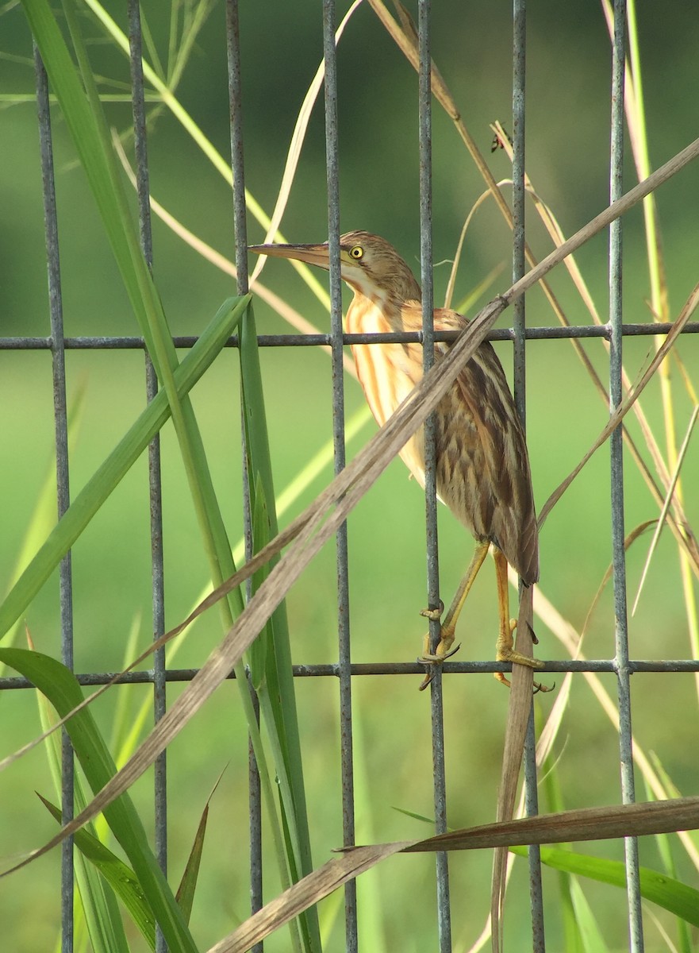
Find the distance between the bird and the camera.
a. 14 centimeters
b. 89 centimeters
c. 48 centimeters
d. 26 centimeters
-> b
